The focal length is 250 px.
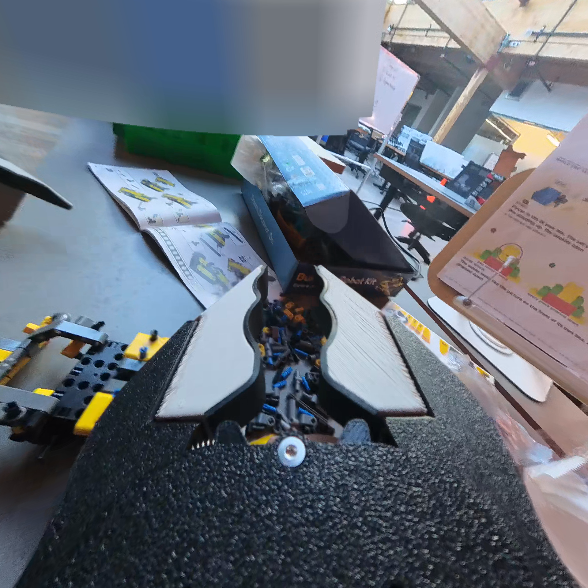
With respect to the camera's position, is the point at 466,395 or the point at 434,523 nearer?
the point at 434,523

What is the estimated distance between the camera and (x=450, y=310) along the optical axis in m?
0.49

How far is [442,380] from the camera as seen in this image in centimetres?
7.2

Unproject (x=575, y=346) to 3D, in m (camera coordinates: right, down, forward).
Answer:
(0.372, 0.069, 0.326)

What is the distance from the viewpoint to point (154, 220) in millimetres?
334

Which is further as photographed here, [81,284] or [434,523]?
[81,284]

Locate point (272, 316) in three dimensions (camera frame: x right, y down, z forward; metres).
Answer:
(-0.026, 0.027, 0.291)

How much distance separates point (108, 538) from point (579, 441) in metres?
0.56

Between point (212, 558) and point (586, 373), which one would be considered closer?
point (212, 558)

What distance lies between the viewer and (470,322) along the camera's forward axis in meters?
0.48

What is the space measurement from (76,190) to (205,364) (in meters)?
0.41

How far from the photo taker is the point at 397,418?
0.205 feet

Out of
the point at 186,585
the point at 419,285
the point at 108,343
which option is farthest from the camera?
the point at 419,285

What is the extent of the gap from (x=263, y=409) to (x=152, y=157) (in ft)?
1.77

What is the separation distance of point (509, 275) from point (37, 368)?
0.54 metres

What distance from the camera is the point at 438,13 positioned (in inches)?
184.74

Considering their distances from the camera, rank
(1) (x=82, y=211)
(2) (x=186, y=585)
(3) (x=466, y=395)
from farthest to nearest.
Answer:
(1) (x=82, y=211) → (3) (x=466, y=395) → (2) (x=186, y=585)

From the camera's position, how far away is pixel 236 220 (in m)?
0.44

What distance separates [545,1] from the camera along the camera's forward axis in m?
4.88

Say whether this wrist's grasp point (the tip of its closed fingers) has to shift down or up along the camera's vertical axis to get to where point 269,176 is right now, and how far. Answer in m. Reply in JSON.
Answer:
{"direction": "up", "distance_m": 0.155}

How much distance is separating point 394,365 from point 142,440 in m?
0.07

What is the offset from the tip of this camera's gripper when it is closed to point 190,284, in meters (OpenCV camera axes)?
(-0.119, 0.003, 0.132)

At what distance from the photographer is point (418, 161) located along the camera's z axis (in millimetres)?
4138

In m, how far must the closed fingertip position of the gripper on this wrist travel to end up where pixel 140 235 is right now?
0.26

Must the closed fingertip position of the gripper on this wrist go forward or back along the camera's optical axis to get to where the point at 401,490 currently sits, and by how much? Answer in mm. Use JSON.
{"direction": "back", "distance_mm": 107}

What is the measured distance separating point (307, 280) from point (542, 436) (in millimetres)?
371

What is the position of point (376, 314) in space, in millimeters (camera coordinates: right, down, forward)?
(33, 8, 98)
